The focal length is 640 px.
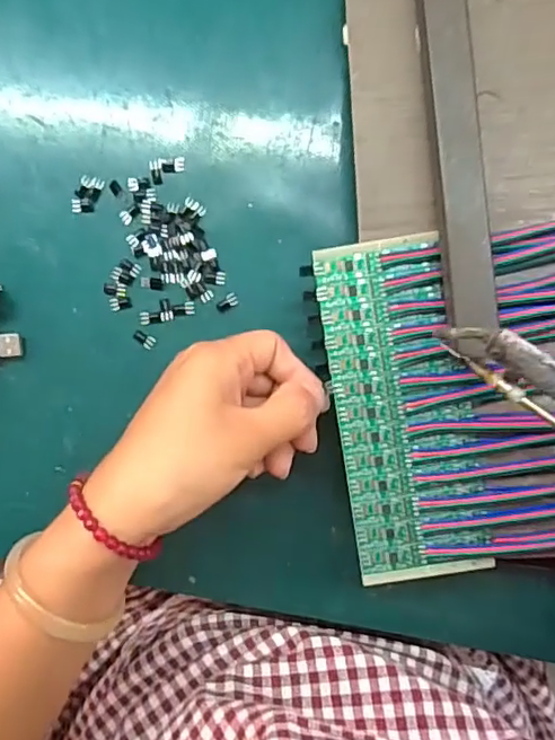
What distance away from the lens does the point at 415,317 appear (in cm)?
31.9

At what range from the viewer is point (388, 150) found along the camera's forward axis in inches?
12.60

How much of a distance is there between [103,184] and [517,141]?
0.212 meters

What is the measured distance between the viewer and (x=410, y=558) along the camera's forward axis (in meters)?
0.318

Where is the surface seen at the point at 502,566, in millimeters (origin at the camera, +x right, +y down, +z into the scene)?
(121, 107, 351)

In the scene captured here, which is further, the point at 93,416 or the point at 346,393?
the point at 93,416

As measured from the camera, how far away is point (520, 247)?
12.56 inches

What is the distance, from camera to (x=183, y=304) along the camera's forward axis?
35.2cm

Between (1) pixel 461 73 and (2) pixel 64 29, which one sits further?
(2) pixel 64 29

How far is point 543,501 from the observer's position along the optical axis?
31.8 cm

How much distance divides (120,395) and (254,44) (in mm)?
202

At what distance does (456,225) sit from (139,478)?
182mm

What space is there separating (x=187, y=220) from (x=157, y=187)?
0.080 ft

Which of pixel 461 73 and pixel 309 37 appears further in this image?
pixel 309 37

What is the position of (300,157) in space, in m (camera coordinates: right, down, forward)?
(0.012, -0.113, 0.352)

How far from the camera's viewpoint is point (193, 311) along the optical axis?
1.157 feet

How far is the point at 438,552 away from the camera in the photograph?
1.045 ft

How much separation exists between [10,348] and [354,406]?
19.0cm

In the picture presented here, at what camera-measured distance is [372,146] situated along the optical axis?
1.048ft

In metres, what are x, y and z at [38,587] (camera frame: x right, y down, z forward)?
(-0.106, 0.097, 0.276)

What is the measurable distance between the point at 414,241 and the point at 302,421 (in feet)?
0.344
